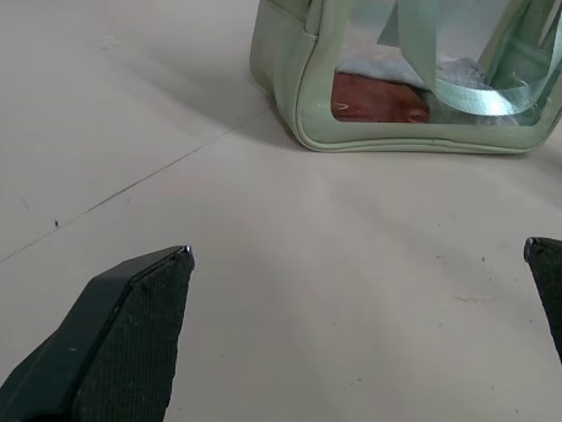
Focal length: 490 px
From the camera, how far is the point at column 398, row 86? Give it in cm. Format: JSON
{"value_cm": 34.8}
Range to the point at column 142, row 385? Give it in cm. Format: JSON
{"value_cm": 7.5}
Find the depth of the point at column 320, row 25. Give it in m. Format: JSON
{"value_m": 0.289}
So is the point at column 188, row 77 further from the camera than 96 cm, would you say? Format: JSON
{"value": false}
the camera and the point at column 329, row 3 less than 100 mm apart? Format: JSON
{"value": false}
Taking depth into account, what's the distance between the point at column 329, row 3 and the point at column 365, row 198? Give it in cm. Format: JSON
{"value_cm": 11.7}
